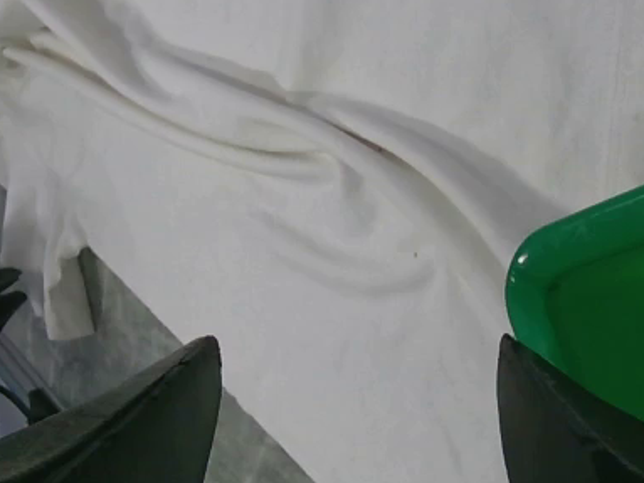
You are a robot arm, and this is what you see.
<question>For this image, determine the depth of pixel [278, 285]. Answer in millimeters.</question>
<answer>337 millimetres</answer>
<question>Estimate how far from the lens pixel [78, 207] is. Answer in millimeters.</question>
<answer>523 millimetres</answer>
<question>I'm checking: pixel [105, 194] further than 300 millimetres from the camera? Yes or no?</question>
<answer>yes</answer>
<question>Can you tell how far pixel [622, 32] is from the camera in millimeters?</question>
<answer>184 millimetres</answer>
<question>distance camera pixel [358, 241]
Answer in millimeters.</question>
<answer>284 millimetres</answer>
